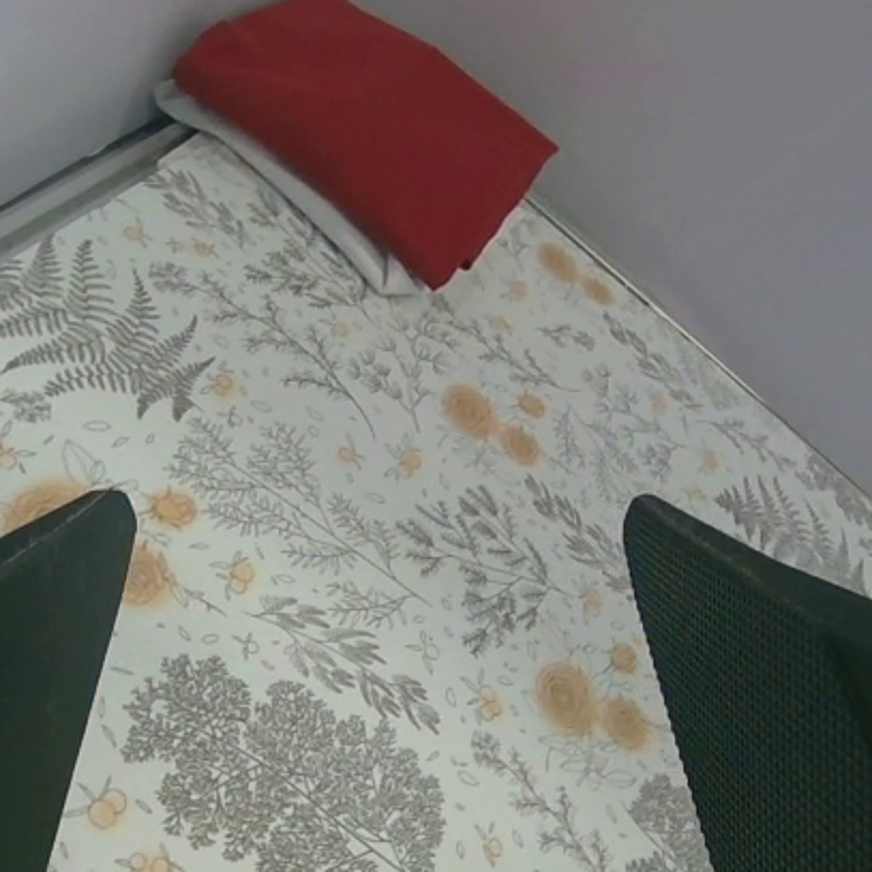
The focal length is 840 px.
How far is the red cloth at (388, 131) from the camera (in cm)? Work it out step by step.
Real size: about 22.1 cm
Opposite edges: (244, 17), (500, 221)
Apparent size = sqrt((500 - 244)^2 + (221 - 17)^2) = 327 px
Distance from the camera = focal length * real size / apparent size = 840 * 22.1 / 327 = 56.8 cm
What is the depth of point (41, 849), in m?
0.11
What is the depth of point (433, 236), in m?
0.54
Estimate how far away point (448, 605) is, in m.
0.45
